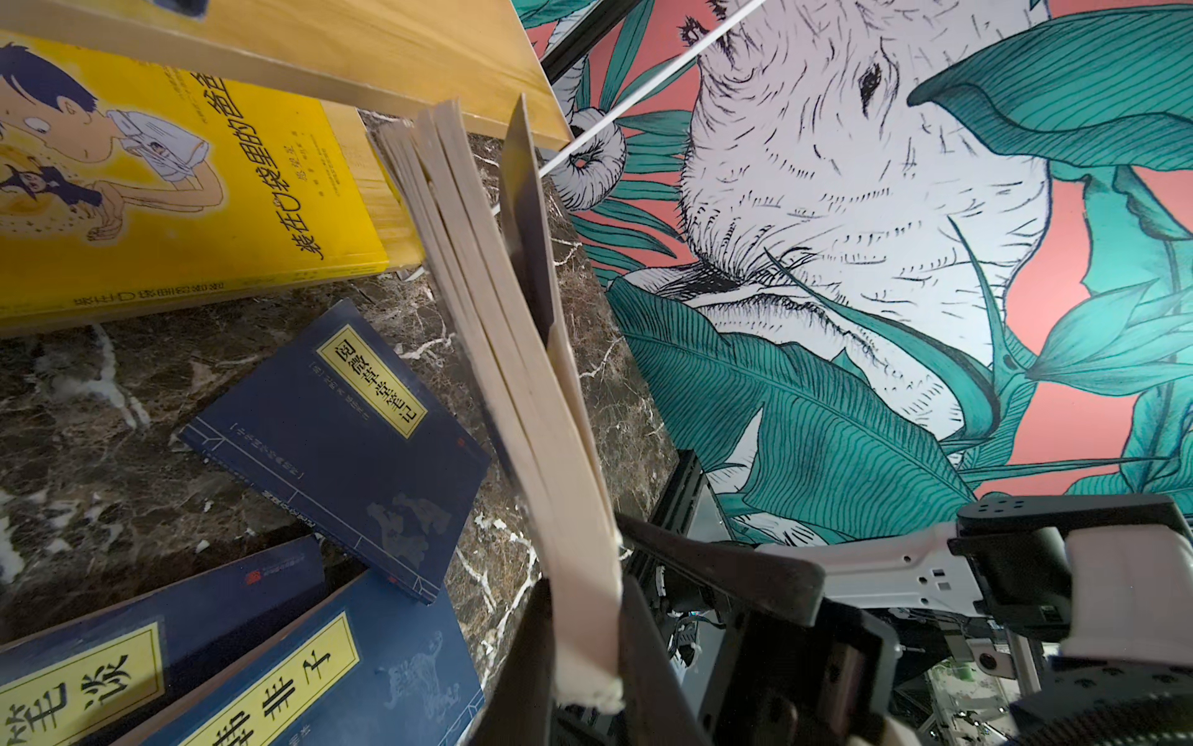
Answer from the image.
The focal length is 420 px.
Sliding the yellow book at (180, 193) over to the dark book at (333, 431) would move it in the image in this vertical direction: down.
For horizontal centring in the image, the yellow book at (180, 193) has to move to the right.
